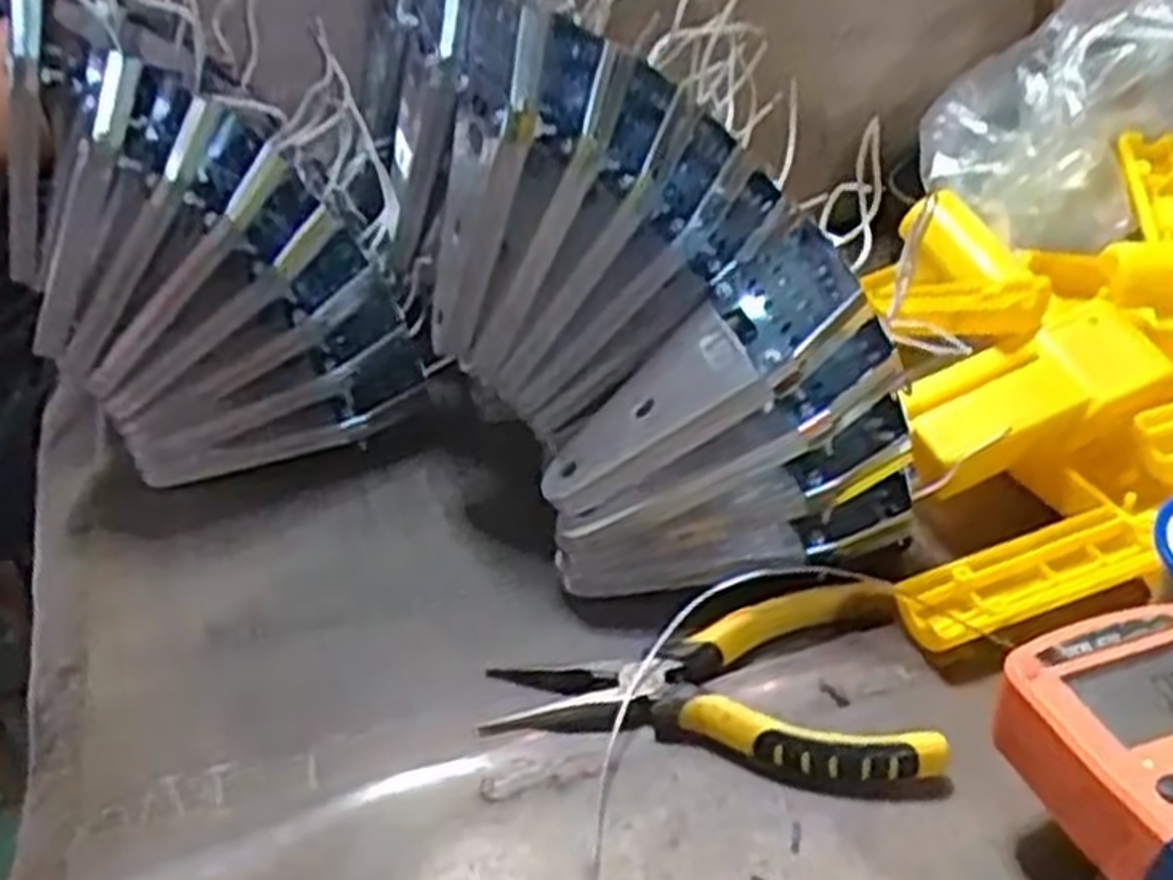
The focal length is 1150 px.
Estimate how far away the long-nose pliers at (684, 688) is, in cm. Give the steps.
Edges: (486, 673), (892, 609)
Actual size parallel to the image plane ≈ 14.3 cm
Size in pixels = sqrt((892 - 486)^2 + (673 - 609)^2) = 411 px
Distance = focal length * actual size / size in pixels = 1150 * 14.3 / 411 = 40.0 cm
